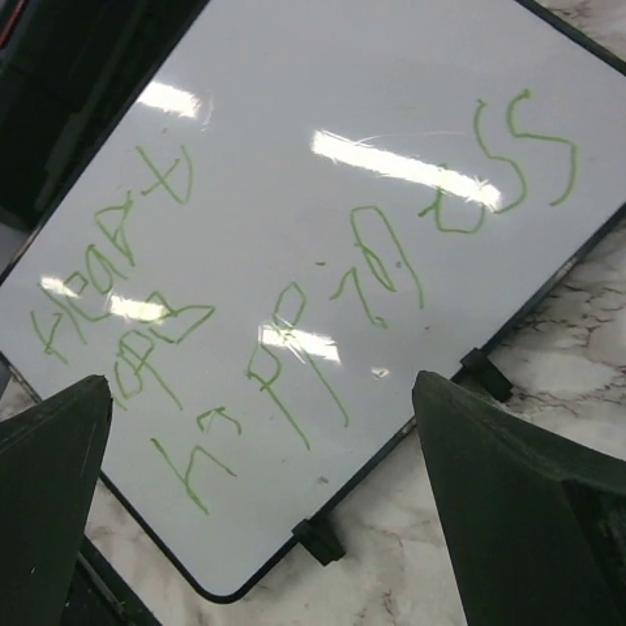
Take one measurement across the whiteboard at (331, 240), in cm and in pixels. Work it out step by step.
Physical span: about 28.5 cm
Edges: (161, 70), (458, 366)
Apparent span = sqrt((458 - 161)^2 + (366 - 70)^2) = 419 px
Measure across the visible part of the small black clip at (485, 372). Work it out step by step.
Physical span: about 3.6 cm
Edges: (468, 355), (510, 397)
Apparent span = sqrt((510 - 468)^2 + (397 - 355)^2) = 59 px
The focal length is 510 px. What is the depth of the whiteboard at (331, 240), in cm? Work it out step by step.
Distance = focal length * physical span / apparent span = 510 * 28.5 / 419 = 34.7 cm
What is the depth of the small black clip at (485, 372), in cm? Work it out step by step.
Distance = focal length * physical span / apparent span = 510 * 3.6 / 59 = 31.1 cm
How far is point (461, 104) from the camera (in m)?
0.305
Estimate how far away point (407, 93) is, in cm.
31.4
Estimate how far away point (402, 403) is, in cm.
31.4
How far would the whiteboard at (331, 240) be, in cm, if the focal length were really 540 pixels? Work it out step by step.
Distance = focal length * physical span / apparent span = 540 * 28.5 / 419 = 36.7 cm
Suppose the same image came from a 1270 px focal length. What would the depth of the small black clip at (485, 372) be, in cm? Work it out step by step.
Distance = focal length * physical span / apparent span = 1270 * 3.6 / 59 = 77.5 cm
